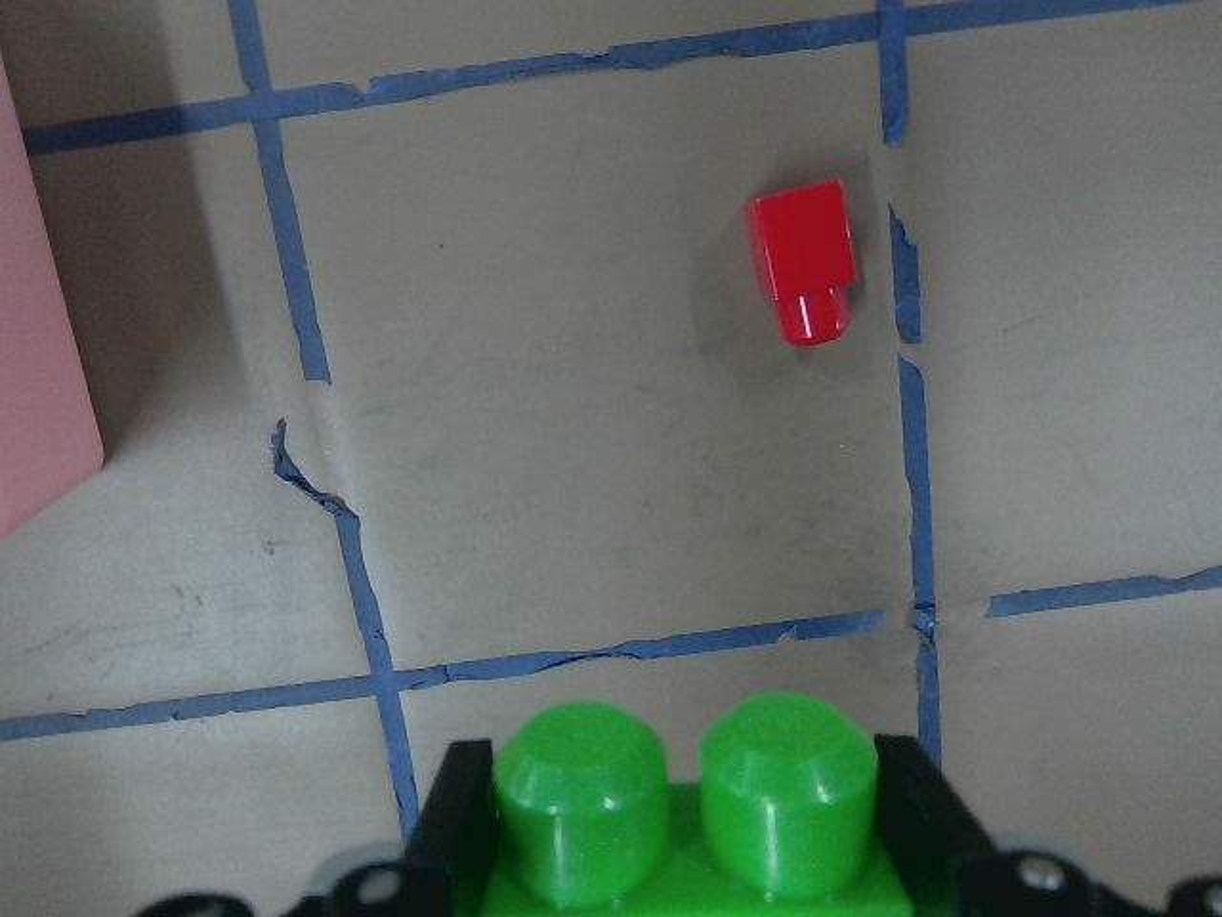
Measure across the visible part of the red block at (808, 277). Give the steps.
Real size: about 5.6 cm
Opposite edges: (792, 190), (821, 342)
Size in the image = sqrt((821 - 792)^2 + (342 - 190)^2) = 155 px
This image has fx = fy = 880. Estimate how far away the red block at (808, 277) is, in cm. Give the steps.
Depth = focal length * real size / size in the image = 880 * 5.6 / 155 = 31.8 cm
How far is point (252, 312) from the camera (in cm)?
34.7
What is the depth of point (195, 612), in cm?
37.8
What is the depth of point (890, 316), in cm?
35.4
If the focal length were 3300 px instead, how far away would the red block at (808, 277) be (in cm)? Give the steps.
Depth = focal length * real size / size in the image = 3300 * 5.6 / 155 = 119.2 cm
